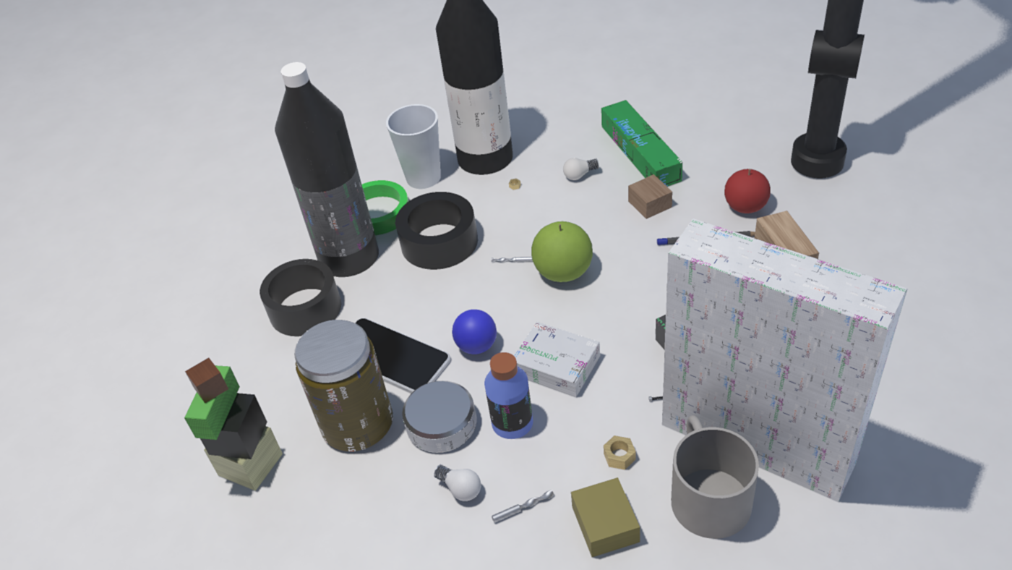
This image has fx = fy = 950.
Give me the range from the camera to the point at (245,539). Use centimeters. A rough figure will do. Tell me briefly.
Depth: 105 centimeters.
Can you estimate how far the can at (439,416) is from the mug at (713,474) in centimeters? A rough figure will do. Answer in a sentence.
My estimate is 32 centimeters.
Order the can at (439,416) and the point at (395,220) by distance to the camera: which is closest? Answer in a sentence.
It looks like the can at (439,416) is nearer.
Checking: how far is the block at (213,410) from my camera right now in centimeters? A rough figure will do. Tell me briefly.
Approximately 100 centimeters.
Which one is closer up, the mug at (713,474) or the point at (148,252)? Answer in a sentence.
That would be the mug at (713,474).
